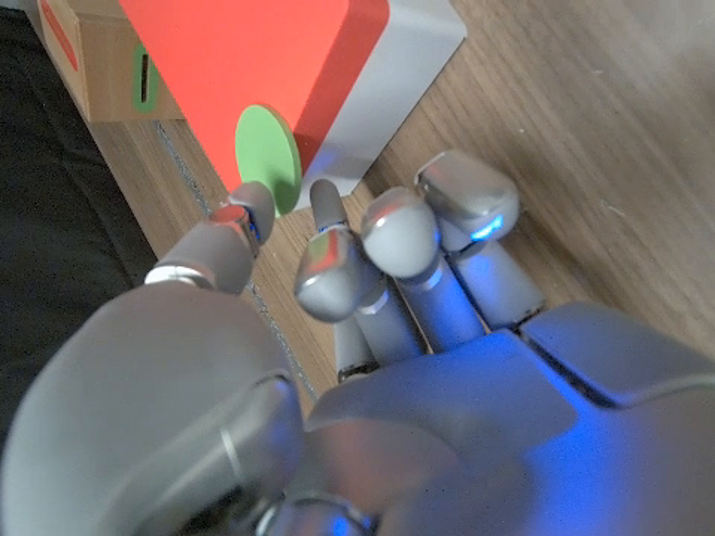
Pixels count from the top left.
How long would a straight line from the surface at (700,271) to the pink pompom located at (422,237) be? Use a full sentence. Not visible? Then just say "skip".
skip

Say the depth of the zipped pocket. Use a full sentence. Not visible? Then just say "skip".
skip

